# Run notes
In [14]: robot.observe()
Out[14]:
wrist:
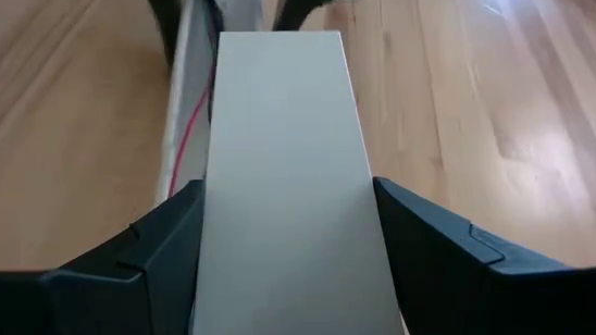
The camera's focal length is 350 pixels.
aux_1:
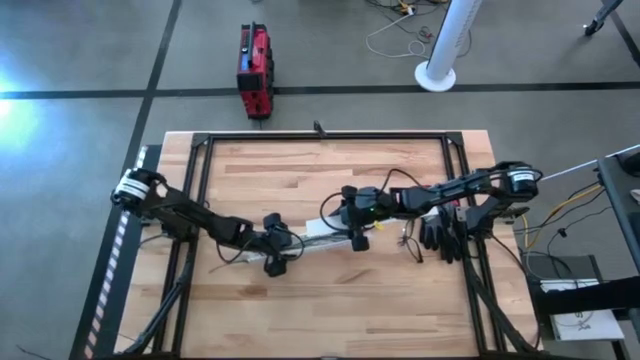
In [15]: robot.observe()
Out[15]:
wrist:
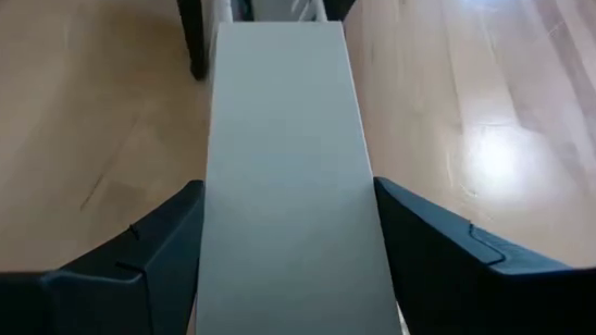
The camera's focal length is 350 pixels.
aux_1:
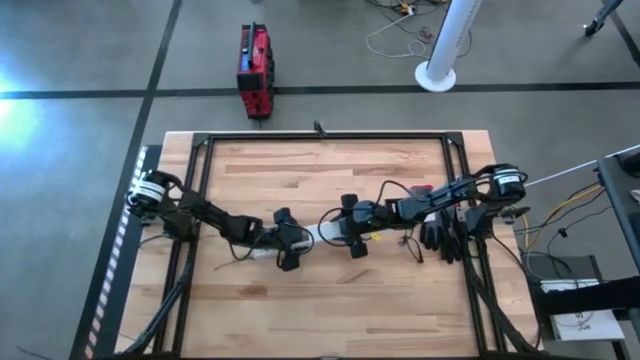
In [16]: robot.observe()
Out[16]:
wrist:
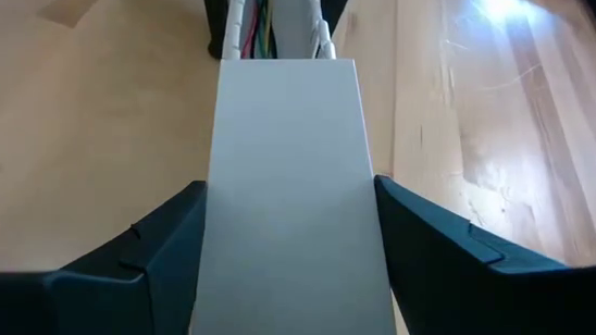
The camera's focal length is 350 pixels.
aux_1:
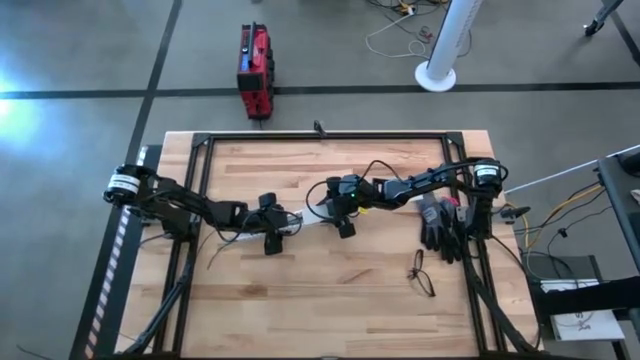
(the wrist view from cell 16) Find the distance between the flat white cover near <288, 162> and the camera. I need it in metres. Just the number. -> 0.098
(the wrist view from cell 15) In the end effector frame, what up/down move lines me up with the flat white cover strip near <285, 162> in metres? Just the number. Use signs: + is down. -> -0.014
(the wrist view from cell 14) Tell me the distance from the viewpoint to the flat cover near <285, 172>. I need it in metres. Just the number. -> 0.102
